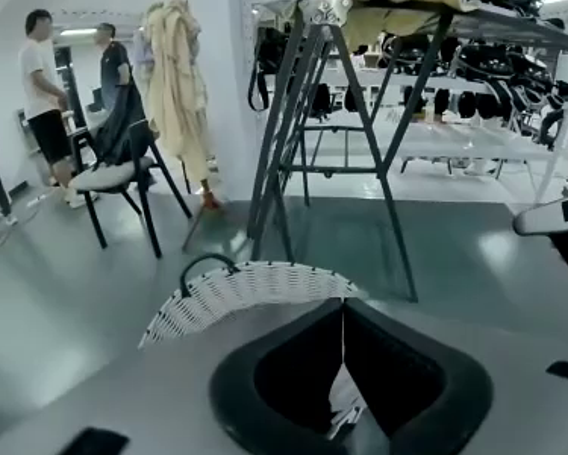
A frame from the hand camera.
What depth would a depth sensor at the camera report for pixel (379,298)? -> Approx. 82.0 cm
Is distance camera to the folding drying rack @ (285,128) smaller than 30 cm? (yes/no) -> No
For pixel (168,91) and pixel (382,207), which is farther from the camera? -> Pixel (382,207)
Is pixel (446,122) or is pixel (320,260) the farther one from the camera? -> Pixel (446,122)
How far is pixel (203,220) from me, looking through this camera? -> Approx. 137.7 cm
